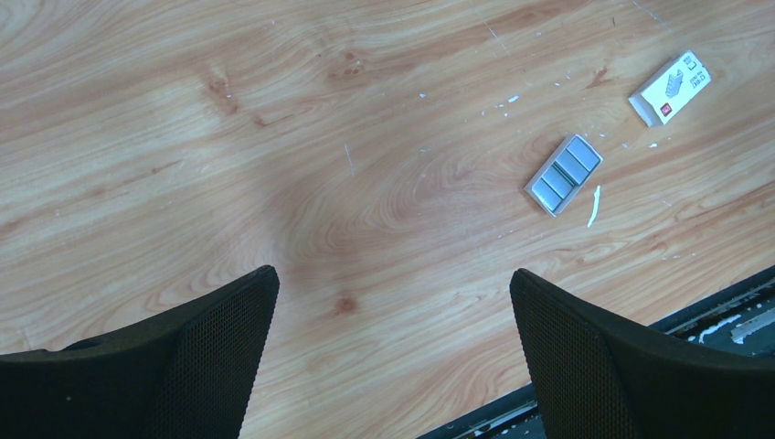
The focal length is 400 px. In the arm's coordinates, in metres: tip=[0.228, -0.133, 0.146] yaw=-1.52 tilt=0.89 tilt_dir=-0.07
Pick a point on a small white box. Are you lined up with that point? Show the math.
Small white box: at (676, 82)
Spot straight below the gripper: (366, 250)
Error right in the image ~ 0.235 m
Error up in the image ~ 0.131 m
Image right, in the arm's axes = (cos(yaw), sin(yaw)) = (cos(-1.52), sin(-1.52)) = (0.051, -0.999)
Image up, in the arm's axes = (-sin(yaw), cos(yaw)) = (0.999, 0.051)
Move = error right * image right + error up * image up = 0.235 * (0.051, -0.999) + 0.131 * (0.999, 0.051) = (0.143, -0.228) m
Target = tip + move = (0.228, -0.133) + (0.143, -0.228) = (0.371, -0.361) m
Distance to move = sqrt(0.143**2 + (-0.228)**2) = 0.269 m
Lined up (within 0.02 m)? 0.269 >= 0.02, so no
